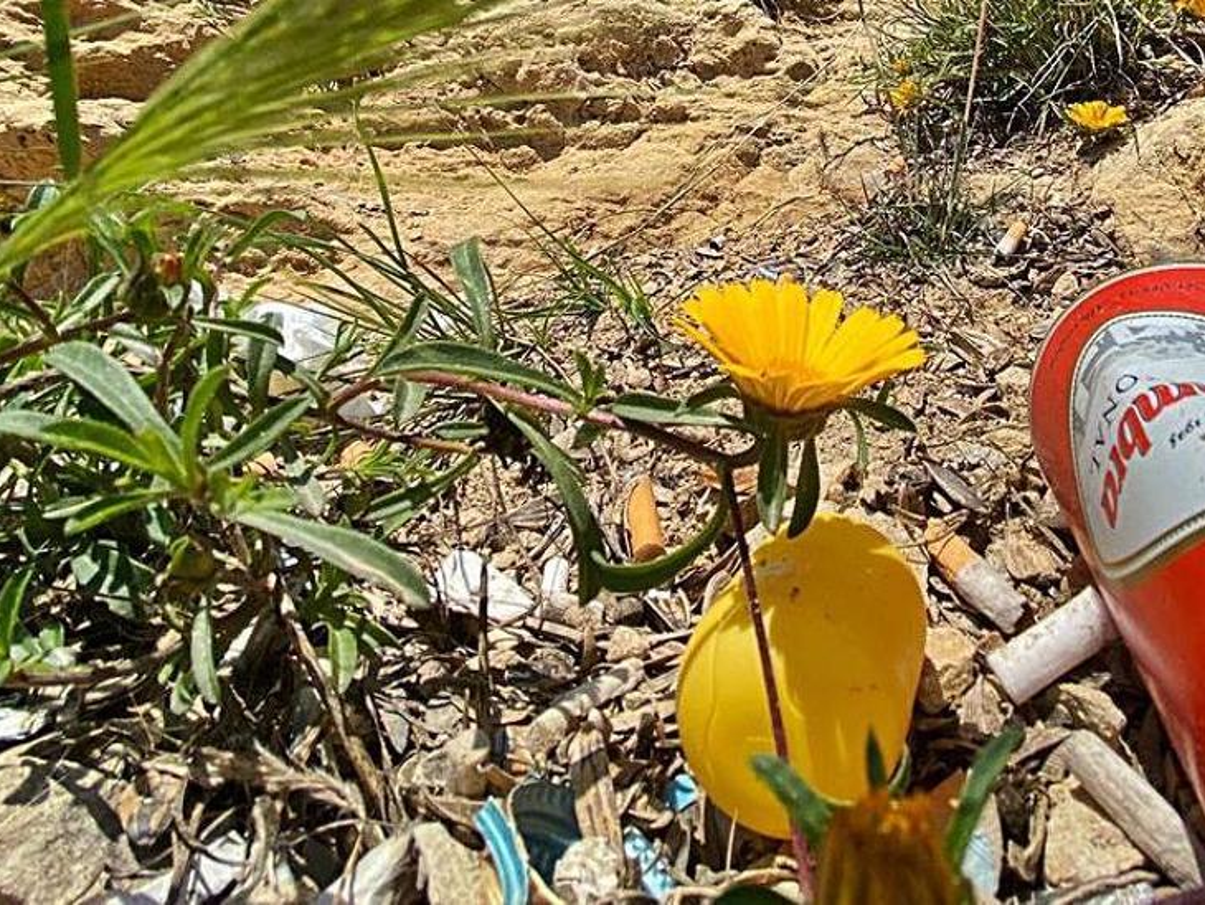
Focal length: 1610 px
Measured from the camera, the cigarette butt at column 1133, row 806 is 23.2cm away.
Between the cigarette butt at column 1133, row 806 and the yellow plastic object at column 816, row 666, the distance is 5.6cm.
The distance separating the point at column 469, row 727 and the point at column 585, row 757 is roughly 1.8cm.
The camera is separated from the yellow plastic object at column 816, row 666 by 21.2cm.
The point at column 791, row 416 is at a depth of 20.0cm.
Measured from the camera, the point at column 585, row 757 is 23.9cm away.
